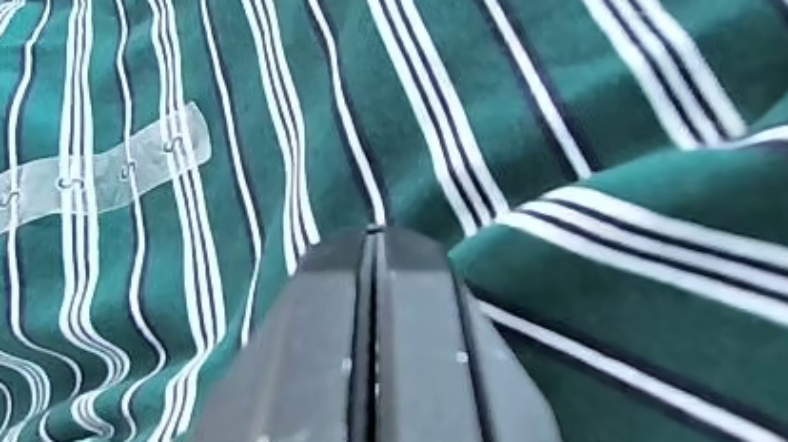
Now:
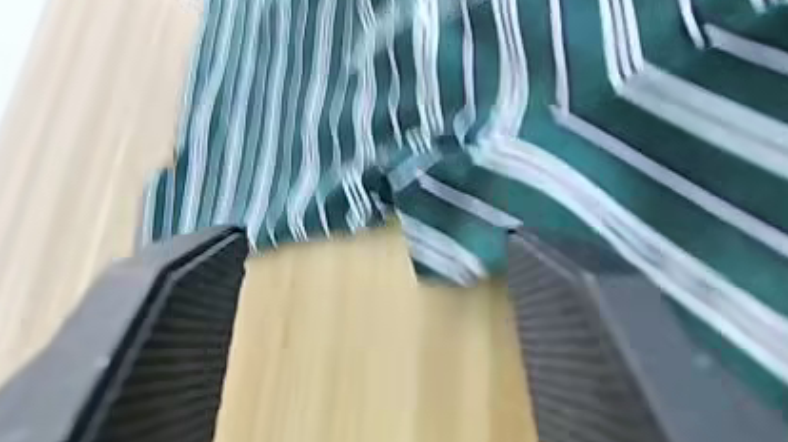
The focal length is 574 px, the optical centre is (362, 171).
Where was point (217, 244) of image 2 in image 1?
on the gripper
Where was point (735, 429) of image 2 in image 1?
on the gripper
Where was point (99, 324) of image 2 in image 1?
on the gripper
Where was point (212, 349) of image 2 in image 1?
on the gripper
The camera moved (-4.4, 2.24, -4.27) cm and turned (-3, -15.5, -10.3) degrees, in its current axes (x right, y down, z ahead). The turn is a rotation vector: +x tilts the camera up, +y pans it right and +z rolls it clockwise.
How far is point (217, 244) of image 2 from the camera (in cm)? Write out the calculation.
Match in image 1: it moves with the camera, so can't triangulate
Depth by eye ≈ 8.7 cm
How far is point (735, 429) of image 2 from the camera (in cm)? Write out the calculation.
Match in image 1: it moves with the camera, so can't triangulate
Depth by eye ≈ 5.3 cm
